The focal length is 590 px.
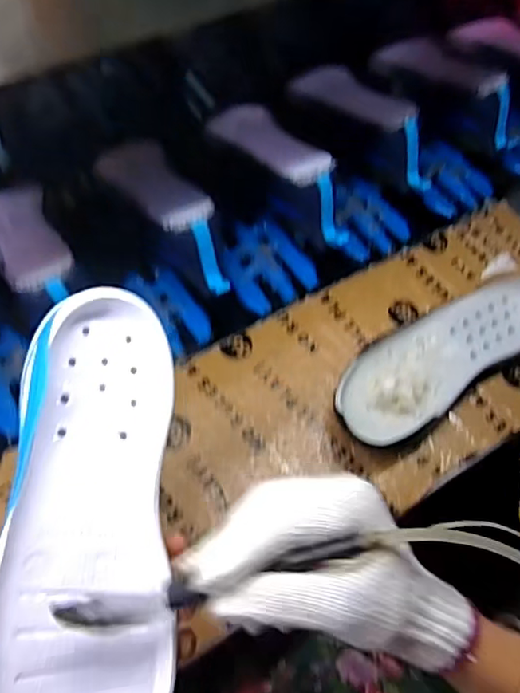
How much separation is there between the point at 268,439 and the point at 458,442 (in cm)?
18.5

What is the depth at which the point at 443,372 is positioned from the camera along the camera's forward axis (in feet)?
1.855

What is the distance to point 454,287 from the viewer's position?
63.7cm

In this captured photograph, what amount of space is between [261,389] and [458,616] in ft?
0.996

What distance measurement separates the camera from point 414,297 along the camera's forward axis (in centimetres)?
62.8

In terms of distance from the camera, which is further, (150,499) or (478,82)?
(478,82)

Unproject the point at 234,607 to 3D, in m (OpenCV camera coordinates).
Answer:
(-0.010, 0.125, 0.288)

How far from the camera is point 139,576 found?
351mm

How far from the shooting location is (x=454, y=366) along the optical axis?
0.569 m

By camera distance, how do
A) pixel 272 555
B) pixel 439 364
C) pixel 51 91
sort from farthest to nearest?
1. pixel 51 91
2. pixel 439 364
3. pixel 272 555

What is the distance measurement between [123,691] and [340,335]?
0.376 m

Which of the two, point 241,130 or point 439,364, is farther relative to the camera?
point 241,130

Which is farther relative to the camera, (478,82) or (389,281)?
(478,82)

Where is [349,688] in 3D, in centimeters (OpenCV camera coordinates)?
(8.7, 31.4, 54.0)

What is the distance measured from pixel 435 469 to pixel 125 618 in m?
0.337

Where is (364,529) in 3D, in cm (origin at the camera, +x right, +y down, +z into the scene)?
(5.6, 9.3, 30.0)

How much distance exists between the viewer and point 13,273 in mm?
580

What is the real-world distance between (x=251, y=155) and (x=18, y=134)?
35.4 cm

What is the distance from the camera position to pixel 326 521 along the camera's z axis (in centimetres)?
29.9

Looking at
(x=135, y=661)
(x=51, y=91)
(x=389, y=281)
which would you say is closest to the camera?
(x=135, y=661)

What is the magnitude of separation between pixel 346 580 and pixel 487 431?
326 millimetres

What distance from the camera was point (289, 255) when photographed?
70.5cm

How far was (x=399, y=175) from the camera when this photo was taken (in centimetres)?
70.2
